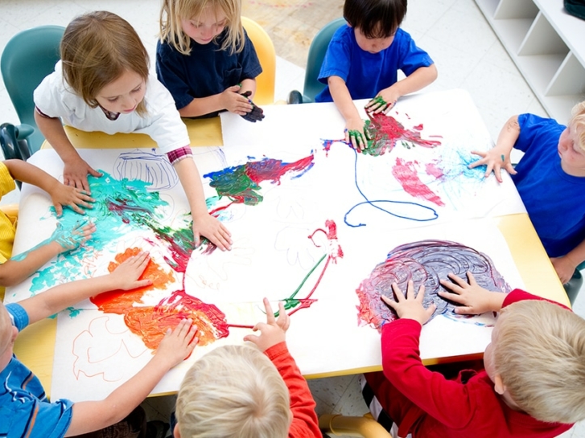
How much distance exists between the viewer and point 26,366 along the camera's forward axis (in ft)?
3.37

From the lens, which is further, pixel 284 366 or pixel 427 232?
pixel 427 232

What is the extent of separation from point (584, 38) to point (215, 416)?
272cm

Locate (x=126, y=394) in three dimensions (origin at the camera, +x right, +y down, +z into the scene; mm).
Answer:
(-355, 376, 1016)

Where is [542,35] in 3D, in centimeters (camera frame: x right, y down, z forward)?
(146, -107, 295)

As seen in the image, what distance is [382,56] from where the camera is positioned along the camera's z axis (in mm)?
1775

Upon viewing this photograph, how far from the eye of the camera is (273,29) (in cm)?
300

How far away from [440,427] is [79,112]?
129 cm

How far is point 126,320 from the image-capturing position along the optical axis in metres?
1.13

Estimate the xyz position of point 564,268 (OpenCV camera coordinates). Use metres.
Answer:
(0.85, 0.16, 1.58)

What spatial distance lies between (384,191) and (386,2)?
0.59 m

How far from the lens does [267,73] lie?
72.5 inches

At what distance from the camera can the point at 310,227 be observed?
1340 mm

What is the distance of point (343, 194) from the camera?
142cm

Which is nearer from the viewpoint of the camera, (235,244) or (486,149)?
(235,244)

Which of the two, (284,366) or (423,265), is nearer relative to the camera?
(284,366)

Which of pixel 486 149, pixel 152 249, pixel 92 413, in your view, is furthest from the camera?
pixel 486 149

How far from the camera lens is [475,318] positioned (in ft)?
4.05

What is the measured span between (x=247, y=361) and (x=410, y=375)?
0.42 m

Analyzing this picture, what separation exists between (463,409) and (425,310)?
0.76ft

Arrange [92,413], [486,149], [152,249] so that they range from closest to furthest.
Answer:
[92,413] → [152,249] → [486,149]

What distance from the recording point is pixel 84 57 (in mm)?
1155

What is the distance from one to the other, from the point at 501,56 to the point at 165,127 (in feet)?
8.18
